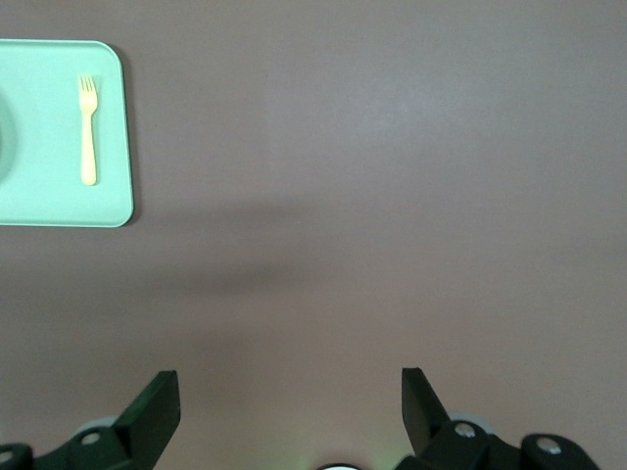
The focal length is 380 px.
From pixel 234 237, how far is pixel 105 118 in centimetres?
25.6

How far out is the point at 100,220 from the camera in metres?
0.592

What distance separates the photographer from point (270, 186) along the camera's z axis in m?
0.572

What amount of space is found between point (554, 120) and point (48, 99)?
2.409 ft

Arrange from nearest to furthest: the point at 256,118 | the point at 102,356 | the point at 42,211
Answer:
the point at 256,118 < the point at 42,211 < the point at 102,356

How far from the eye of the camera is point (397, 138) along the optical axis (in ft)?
1.802

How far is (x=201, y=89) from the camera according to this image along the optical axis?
54.3cm

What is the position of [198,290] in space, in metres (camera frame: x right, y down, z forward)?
(-0.191, 0.088, 0.616)

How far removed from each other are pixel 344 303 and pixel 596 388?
0.450 m

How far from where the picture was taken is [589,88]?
523mm

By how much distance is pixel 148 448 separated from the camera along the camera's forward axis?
0.121 metres

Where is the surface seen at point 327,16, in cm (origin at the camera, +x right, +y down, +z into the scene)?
(1.6, -30.1, 51.4)

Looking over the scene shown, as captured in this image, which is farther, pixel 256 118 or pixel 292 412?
pixel 292 412

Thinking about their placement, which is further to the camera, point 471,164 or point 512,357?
point 512,357

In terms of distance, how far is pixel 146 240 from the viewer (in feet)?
1.968

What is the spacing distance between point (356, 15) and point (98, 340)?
2.154ft

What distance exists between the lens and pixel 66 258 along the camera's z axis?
612 millimetres
